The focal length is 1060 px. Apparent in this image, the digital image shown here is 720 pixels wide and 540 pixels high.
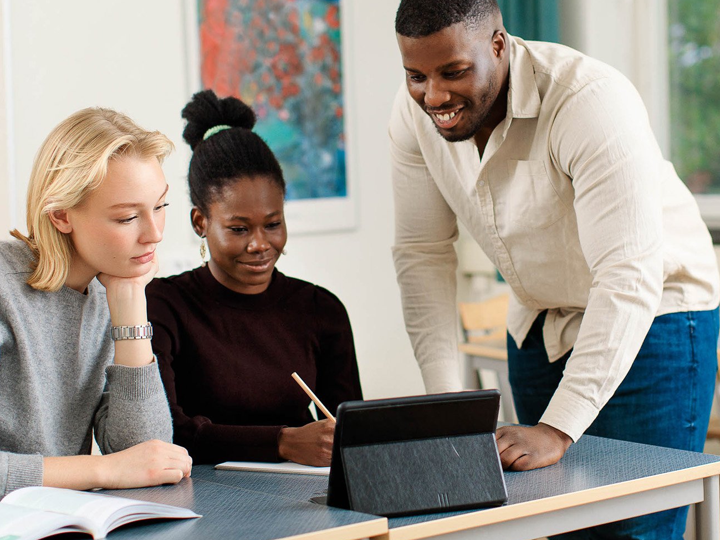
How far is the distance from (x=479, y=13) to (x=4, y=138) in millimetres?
2581

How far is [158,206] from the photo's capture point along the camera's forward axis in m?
1.56

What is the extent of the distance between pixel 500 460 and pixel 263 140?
2.90 ft

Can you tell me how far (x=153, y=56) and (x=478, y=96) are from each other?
2.78 m

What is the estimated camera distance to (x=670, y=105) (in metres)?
4.46

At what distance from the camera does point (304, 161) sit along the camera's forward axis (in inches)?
182

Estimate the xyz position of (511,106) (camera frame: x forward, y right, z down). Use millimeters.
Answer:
(1729, 248, -268)

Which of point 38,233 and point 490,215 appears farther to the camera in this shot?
point 490,215

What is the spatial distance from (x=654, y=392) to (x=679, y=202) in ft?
1.13

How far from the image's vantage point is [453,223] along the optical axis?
2.08 metres

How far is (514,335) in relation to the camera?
203 cm

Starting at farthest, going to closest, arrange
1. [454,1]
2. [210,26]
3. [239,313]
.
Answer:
[210,26] → [239,313] → [454,1]

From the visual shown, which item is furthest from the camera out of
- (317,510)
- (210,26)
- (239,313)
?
(210,26)

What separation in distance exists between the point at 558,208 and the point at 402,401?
0.58 metres

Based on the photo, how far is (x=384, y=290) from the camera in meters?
4.91

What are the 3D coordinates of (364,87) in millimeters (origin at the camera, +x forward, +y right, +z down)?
(4796, 20, -832)

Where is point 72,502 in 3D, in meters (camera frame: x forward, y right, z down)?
(1.28, -0.35, 0.28)

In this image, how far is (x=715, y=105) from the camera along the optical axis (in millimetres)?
4278

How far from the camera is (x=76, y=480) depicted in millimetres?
1424

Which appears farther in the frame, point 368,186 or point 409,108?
point 368,186

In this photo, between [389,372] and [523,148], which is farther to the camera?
[389,372]

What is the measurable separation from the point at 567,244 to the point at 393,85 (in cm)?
319

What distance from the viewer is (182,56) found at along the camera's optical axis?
426 cm
